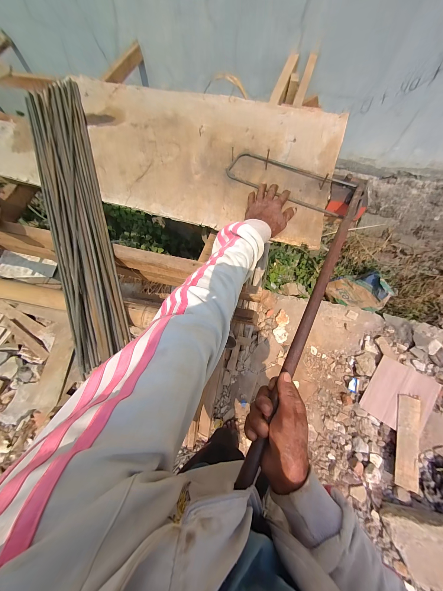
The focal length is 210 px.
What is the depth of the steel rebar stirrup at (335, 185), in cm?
55.3
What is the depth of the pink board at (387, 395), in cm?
119.5
